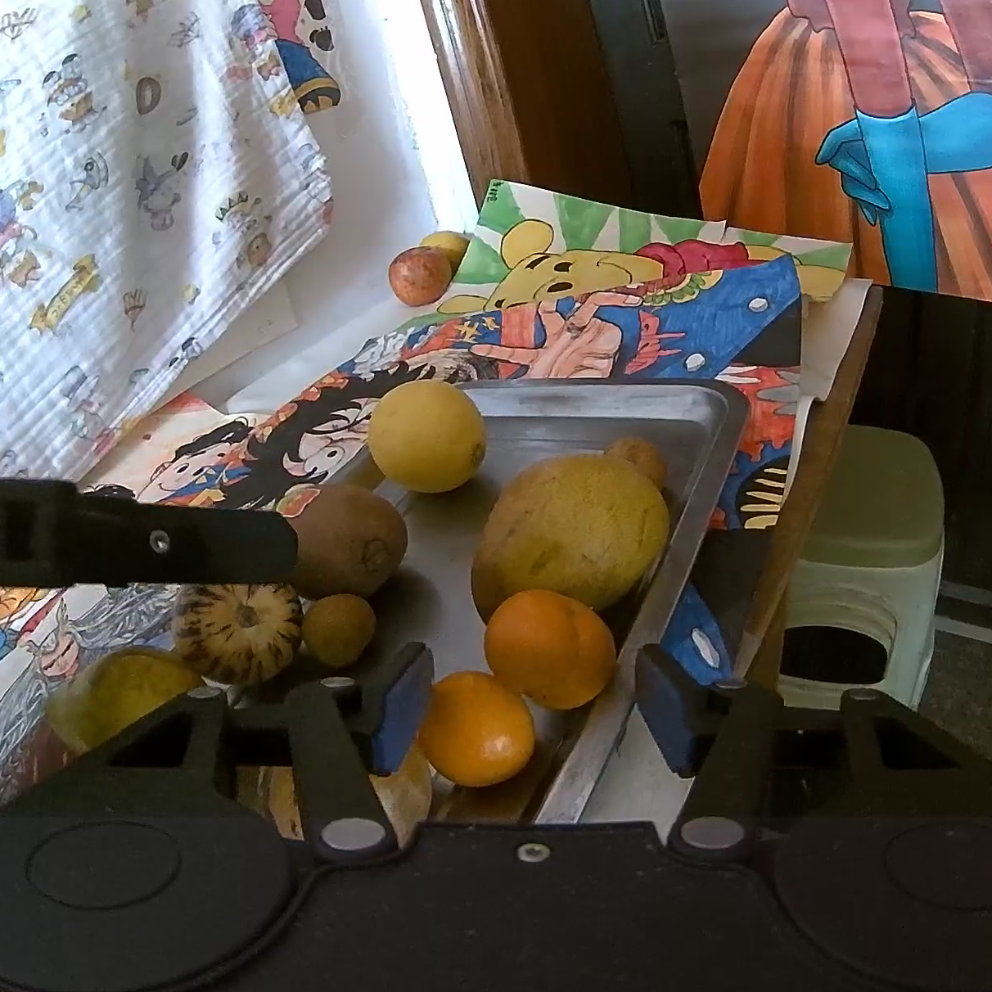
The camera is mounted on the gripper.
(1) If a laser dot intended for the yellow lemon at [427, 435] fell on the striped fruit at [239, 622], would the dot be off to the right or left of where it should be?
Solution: left
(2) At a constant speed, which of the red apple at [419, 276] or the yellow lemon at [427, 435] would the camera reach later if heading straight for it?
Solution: the red apple
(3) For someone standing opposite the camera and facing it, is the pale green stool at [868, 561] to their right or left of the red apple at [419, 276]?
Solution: left
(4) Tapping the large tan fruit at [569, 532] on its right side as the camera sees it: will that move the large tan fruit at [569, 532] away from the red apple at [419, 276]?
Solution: no
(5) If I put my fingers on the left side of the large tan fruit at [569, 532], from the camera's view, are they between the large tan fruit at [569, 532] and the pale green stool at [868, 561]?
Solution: no
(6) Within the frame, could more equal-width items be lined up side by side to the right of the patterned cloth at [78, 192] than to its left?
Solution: yes
